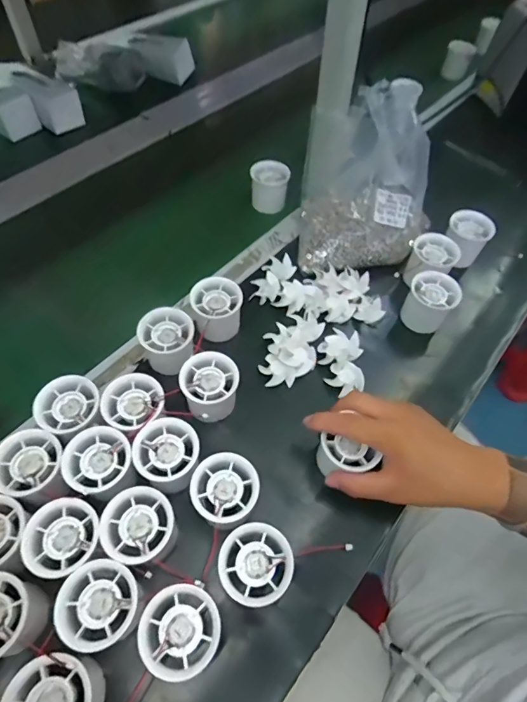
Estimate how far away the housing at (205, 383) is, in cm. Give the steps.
Edges: (209, 351), (209, 423)
True span ≈ 7.4 cm
Span in the image = 423 − 351 = 72 px
Focal length ≈ 420 px
Distance = focal length × true span ÷ span in the image = 420 × 7.4 ÷ 72 = 43.2 cm
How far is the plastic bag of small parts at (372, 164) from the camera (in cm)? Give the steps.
Edges: (366, 85), (358, 268)
True span ≈ 22.5 cm
Span in the image = √((366 − 358)² + (268 − 85)²) = 183 px
Distance = focal length × true span ÷ span in the image = 420 × 22.5 ÷ 183 = 51.6 cm
